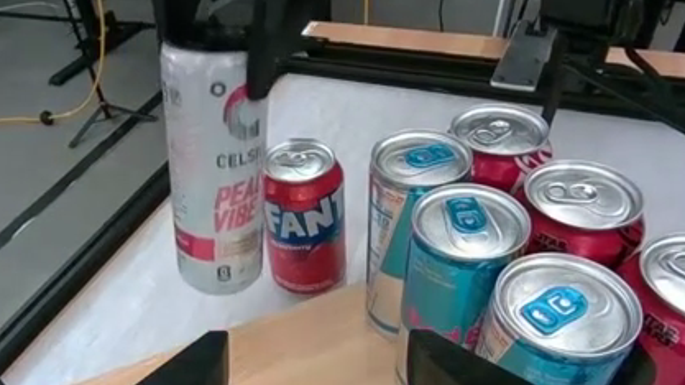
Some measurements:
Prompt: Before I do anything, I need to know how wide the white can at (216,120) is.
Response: 51 mm

